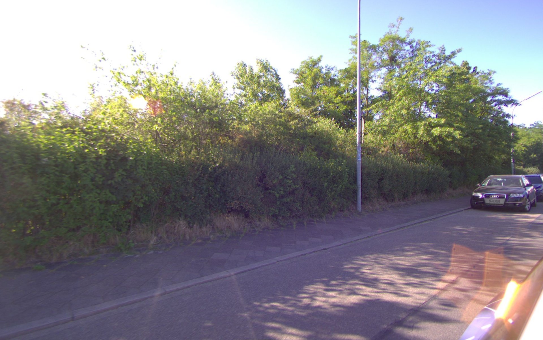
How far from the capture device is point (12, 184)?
14.3 feet

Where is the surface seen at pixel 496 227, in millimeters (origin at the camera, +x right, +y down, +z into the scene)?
(6169, 1574, 7571)

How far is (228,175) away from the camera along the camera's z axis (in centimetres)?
667

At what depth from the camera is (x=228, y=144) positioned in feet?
27.3

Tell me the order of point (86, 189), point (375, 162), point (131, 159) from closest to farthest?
1. point (86, 189)
2. point (131, 159)
3. point (375, 162)

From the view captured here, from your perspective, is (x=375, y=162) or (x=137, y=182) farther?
(x=375, y=162)

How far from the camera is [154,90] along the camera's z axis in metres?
5.03

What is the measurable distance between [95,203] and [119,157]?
1.16 m

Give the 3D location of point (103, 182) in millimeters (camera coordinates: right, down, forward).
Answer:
(-2982, 270, 5082)

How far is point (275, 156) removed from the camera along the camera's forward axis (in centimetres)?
794

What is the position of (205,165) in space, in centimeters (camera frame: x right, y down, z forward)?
(-144, -4, 653)

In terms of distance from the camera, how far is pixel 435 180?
48.7 ft

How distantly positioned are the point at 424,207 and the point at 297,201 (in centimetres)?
617

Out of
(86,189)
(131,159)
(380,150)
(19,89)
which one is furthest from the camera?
(380,150)

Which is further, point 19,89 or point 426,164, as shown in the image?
point 426,164

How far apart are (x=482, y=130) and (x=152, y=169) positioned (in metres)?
19.2

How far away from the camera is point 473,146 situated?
53.7ft

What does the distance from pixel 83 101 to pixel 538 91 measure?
3767 centimetres

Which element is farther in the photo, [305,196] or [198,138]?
[305,196]

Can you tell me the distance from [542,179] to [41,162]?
22.2 m

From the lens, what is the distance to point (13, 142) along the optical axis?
4.44m

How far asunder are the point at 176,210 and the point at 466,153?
19.0m

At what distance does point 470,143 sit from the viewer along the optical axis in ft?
52.7
